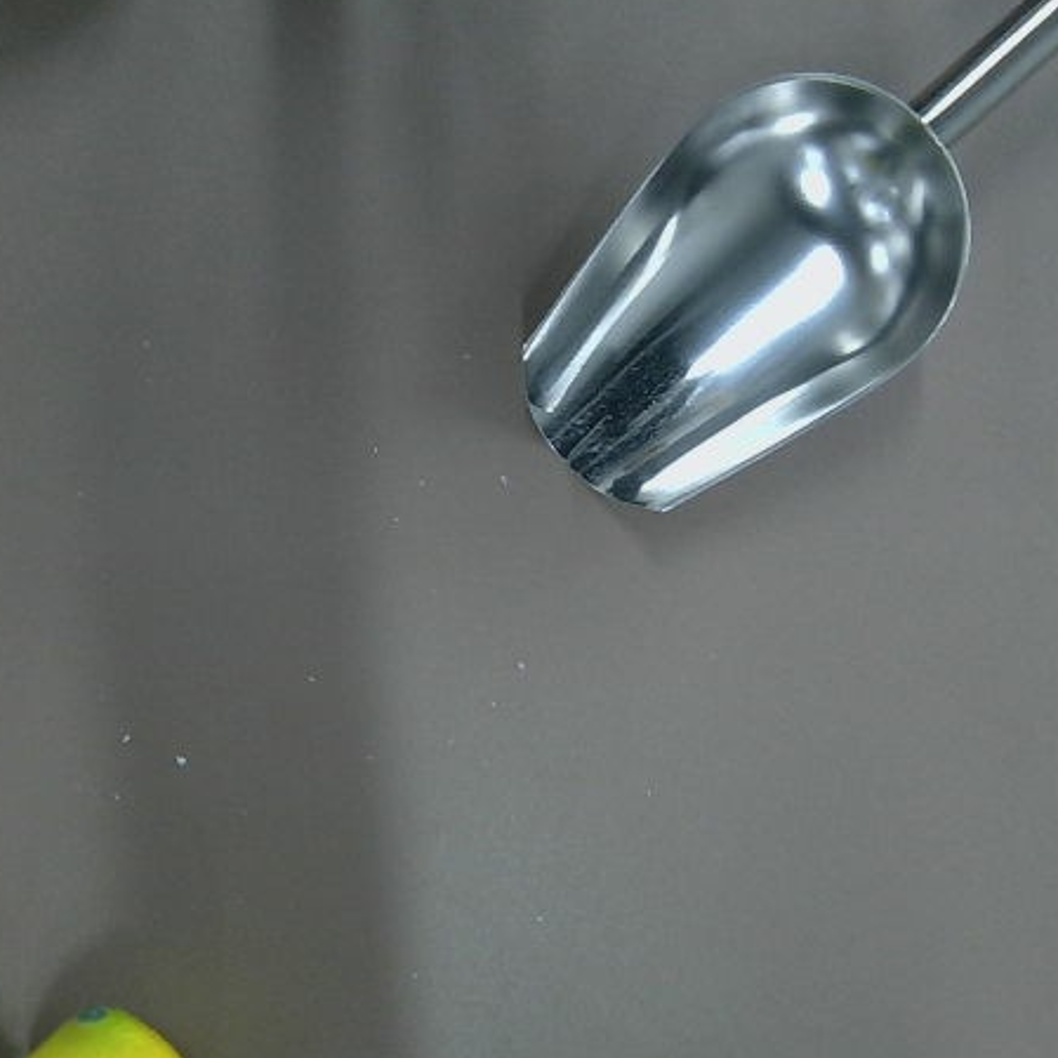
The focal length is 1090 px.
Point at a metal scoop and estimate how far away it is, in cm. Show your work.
Pixel: (781, 267)
Endpoints: (751, 89), (955, 292)
Span in the image = √((955 - 751)² + (292 - 89)²) = 288 px
True span ≈ 8.7 cm
Depth = focal length · true span / span in the image = 1090 · 8.7 / 288 = 32.9 cm
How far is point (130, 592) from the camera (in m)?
0.364
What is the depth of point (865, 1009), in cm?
37.6
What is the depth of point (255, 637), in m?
0.365
